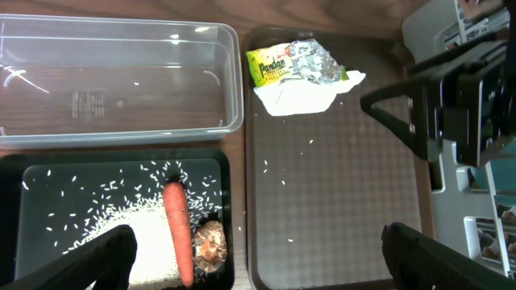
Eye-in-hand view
Q: For someone facing the lens head-on, which arm, left or right, could reach the carrot near 174,196 without crossing their body?
A. left B. right
A: B
Q: To slide the carrot near 174,196 away from the centre of the photo, which side of it should you push on, left or right?
A. right B. left
A: A
